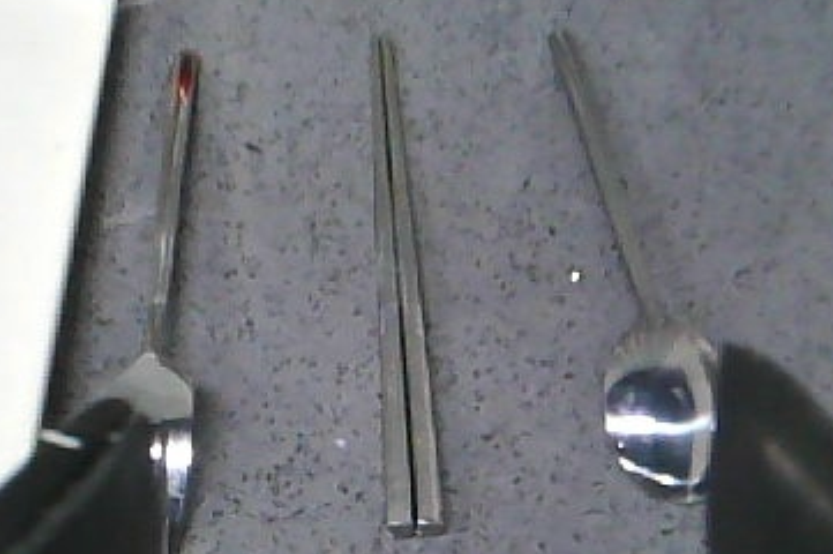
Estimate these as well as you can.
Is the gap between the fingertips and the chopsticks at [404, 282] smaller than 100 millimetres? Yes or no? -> no
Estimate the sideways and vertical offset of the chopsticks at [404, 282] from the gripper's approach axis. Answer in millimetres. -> left: 8 millimetres; down: 78 millimetres
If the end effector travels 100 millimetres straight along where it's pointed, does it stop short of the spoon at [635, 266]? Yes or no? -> yes
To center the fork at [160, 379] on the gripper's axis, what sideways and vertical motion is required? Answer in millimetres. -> left: 71 millimetres; down: 86 millimetres
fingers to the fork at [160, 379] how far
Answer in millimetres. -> 194 millimetres
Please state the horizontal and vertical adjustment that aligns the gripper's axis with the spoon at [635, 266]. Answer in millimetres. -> right: 60 millimetres; down: 75 millimetres
